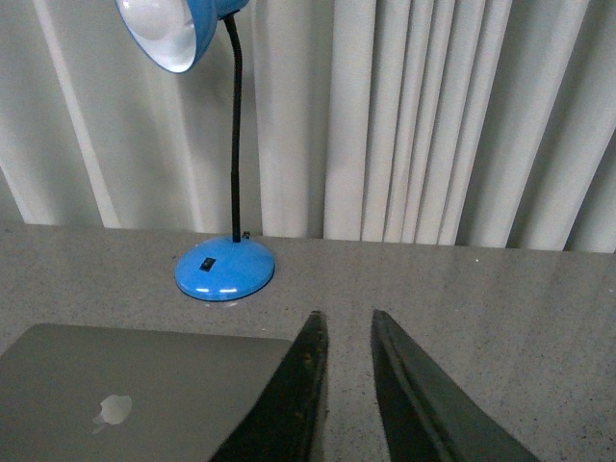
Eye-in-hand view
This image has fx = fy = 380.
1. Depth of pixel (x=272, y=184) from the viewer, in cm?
58.8 centimetres
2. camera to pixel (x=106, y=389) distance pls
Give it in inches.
14.7 inches
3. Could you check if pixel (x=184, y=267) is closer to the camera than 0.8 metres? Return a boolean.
True
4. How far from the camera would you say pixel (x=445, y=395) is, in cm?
6.9 centimetres
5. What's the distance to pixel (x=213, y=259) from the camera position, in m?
0.520 metres
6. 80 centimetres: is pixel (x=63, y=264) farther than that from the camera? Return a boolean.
False
